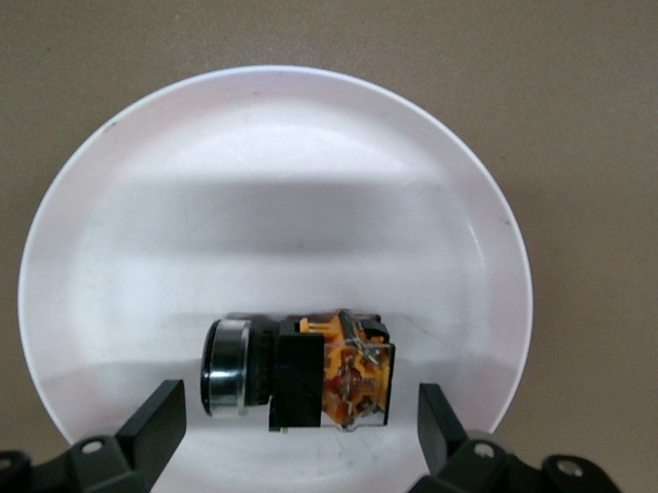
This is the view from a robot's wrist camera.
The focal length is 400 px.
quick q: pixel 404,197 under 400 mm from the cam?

yes

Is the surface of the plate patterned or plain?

The plate is plain, with just a few faint marks and scuffs.

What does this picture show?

A black push-button switch with a silver ring and a clear and orange rear section lies on a round whitish plate on a brown surface, with two black gripper fingers at the bottom.

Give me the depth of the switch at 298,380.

139 mm

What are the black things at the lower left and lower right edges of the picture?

They are the fingers of a gripper.

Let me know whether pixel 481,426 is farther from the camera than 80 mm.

yes

